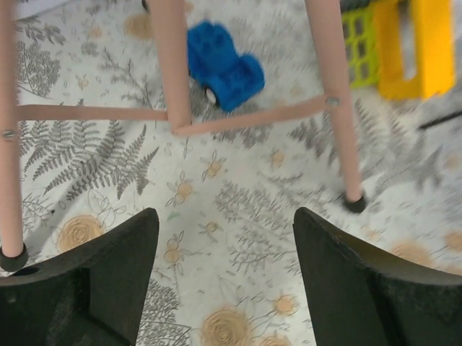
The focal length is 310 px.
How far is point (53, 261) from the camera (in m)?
0.085
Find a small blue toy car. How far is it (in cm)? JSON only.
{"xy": [227, 72], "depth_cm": 30.7}
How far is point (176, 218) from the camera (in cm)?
27.9
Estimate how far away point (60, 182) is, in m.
0.285
